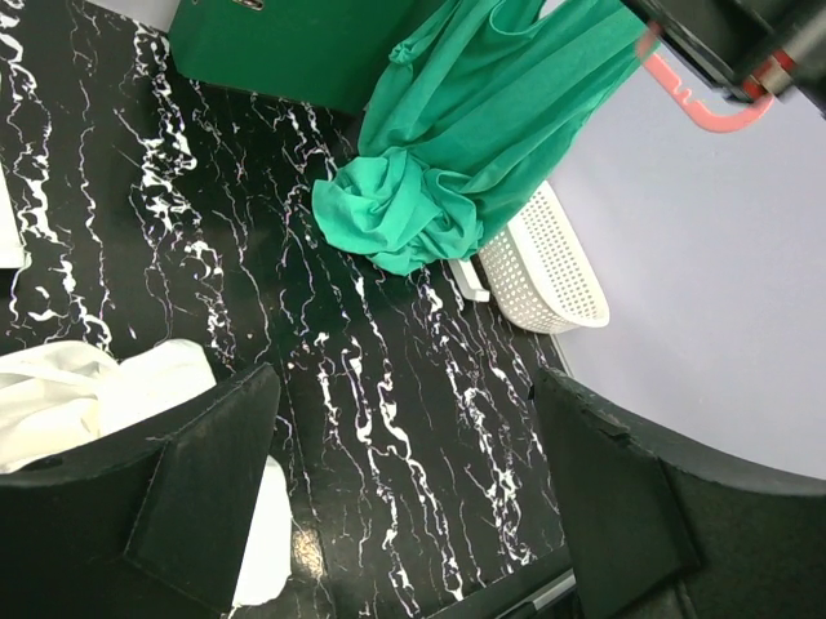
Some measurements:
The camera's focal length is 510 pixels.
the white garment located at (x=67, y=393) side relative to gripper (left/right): left
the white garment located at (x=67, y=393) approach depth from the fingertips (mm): 90
